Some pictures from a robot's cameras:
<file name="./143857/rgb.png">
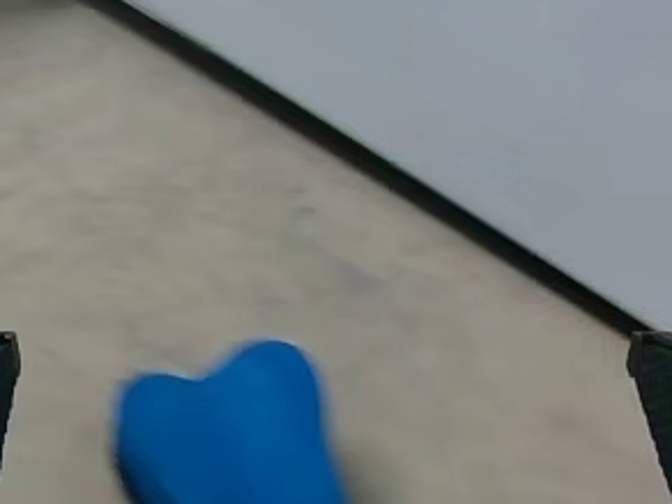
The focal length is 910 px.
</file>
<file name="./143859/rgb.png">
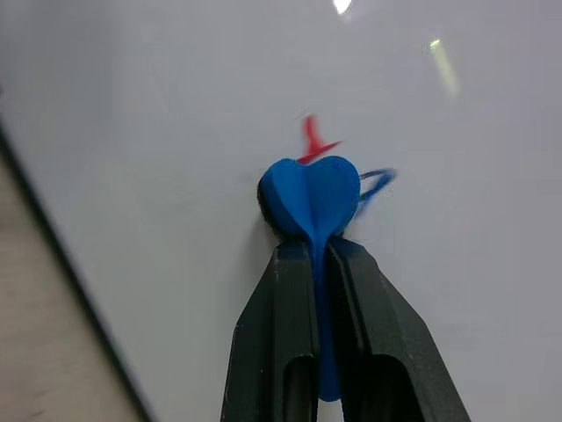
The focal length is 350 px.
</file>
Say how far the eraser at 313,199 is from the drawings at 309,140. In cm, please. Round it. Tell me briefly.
Looks like 3 cm.
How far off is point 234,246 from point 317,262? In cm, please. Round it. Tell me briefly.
Just about 4 cm.
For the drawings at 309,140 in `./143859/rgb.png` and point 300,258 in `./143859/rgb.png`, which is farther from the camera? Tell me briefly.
The drawings at 309,140 in `./143859/rgb.png` sits farther back.
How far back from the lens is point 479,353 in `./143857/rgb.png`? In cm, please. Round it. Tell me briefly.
Its depth is about 20 cm.
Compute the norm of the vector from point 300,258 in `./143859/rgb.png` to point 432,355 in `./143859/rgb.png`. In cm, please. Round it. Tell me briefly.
It's about 3 cm.
